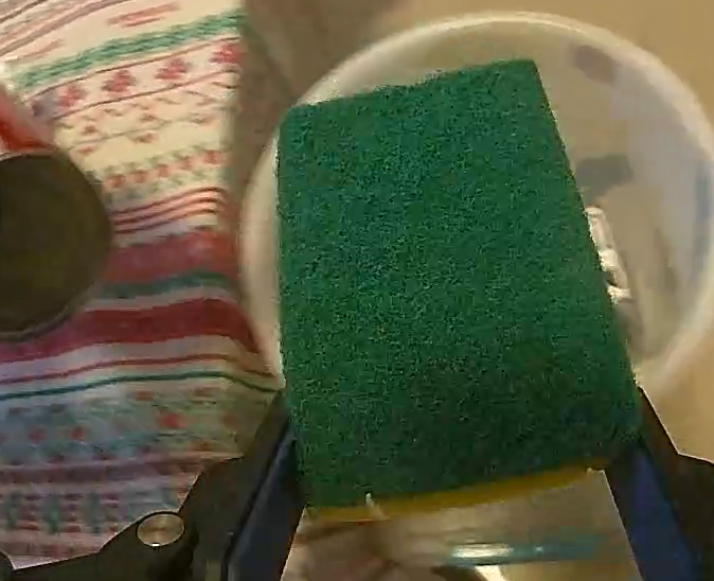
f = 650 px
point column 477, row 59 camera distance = 27.1 cm
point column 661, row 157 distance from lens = 25.0 cm
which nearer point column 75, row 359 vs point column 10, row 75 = point column 75, row 359
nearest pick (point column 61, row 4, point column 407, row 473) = point column 407, row 473
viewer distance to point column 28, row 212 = 13.5 cm
